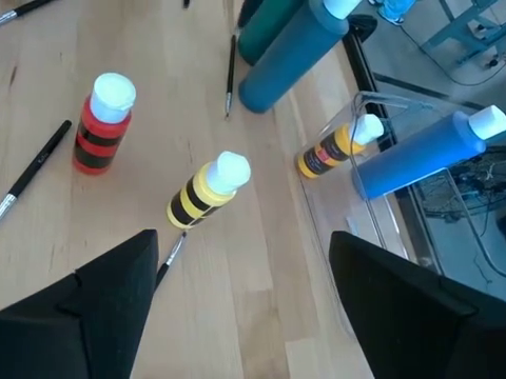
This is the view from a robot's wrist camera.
Q1. To make the yellow-and-black paint bottle seen at (209, 191)'s bounding box enclose the yellow bottle seen at (324, 157) as well, do you extend it on the right or left side?
A1. Right.

Q2. Quick one: tapping the red bottle seen at (105, 112) to move it farther from the yellow-and-black paint bottle seen at (209, 191). right or left side, as seen in the image?
A2. Right.

Q3. Of the red bottle seen at (105, 112) or the yellow bottle seen at (324, 157), which would a right-moving sweep hit last?
A3. The yellow bottle.

